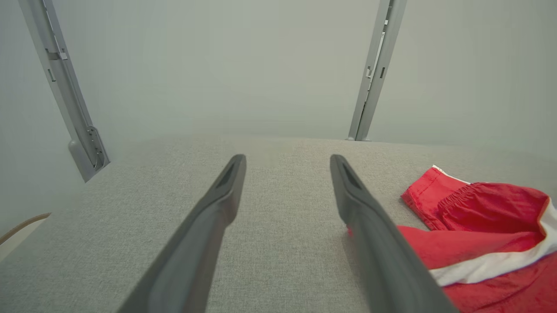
> Identify the one closer to the camera: the spot at 399,208 or the spot at 444,91. Use a full sentence.
Comparing how far the spot at 399,208 and the spot at 444,91 are from the camera, the nearer is the spot at 399,208.
> Out of the spot at 514,112 and the spot at 173,164, which one is the farther away? Use a full sentence.
Given the spot at 514,112 and the spot at 173,164, the farther one from the lens is the spot at 514,112.
> What is the distance between the camera and the spot at 389,30, in mm? Use a full sentence.
The estimated depth of the spot at 389,30 from the camera is 633 millimeters.
> Along the viewing direction, how far away is the spot at 495,68, in mm? Use a full sentence.
The camera sees the spot at 495,68 at a depth of 671 millimeters.
> Distance from the spot at 414,46 to the spot at 399,208, in mm? Use a full sentence.
The distance from the spot at 399,208 to the spot at 414,46 is 595 millimeters.
